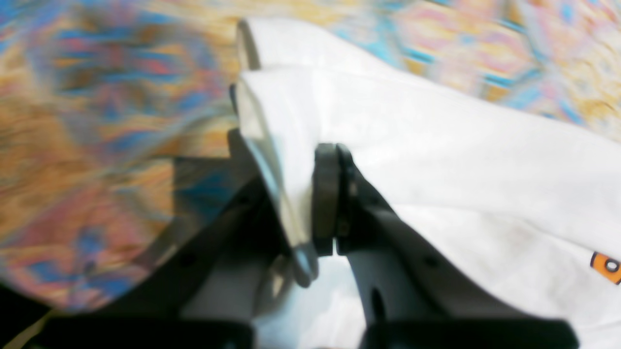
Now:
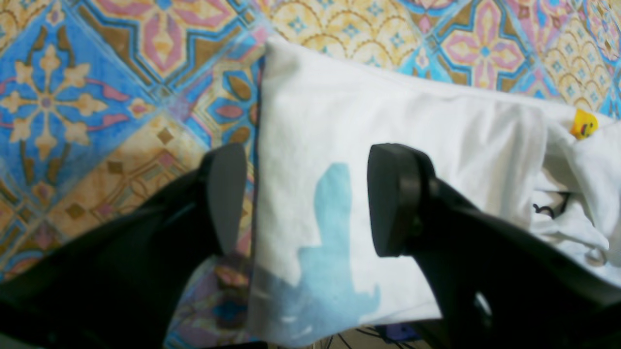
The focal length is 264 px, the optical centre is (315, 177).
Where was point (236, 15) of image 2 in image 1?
[536, 64]
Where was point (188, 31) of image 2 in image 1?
[487, 73]
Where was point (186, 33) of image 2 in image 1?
[484, 75]
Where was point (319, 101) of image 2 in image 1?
[604, 177]
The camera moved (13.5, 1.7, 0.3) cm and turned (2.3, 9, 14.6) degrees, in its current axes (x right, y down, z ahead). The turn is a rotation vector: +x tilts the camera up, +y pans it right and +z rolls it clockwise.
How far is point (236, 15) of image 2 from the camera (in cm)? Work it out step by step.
Same point in image 1: (536, 64)
Lens distortion: small
Without the rotation = (536, 64) rotated by (-2.3, -9, -14.6) degrees = (442, 46)
Shift in x = 442 - 236 = 206 px
Pixels from centre = 442 - 315 = 127 px
Depth = (focal length * move right - pixels from centre * move ahead) / shift = (264 * 13.5 - 127 * 0.3) / 206 = (3564 - 38.1) / 206 = 3525.9 / 206 = 17.1 cm
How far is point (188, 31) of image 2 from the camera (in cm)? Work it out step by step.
Same point in image 1: (487, 73)
Lens distortion: small
Without the rotation = (487, 73) rotated by (-2.3, -9, -14.6) degrees = (405, 61)
Shift in x = 405 - 188 = 217 px
Pixels from centre = 405 - 315 = 90 px
Depth = (focal length * move right - pixels from centre * move ahead) / shift = (264 * 13.5 - 90 * 0.3) / 217 = (3564 - 27) / 217 = 3537 / 217 = 16.3 cm
